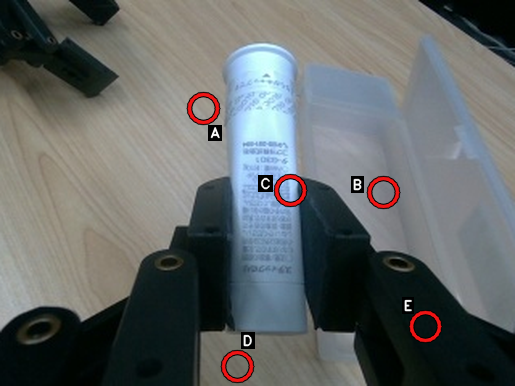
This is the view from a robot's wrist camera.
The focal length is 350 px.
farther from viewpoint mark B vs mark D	Mark B
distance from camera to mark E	58 millimetres
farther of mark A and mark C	Mark A
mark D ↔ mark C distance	108 millimetres
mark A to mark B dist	142 millimetres
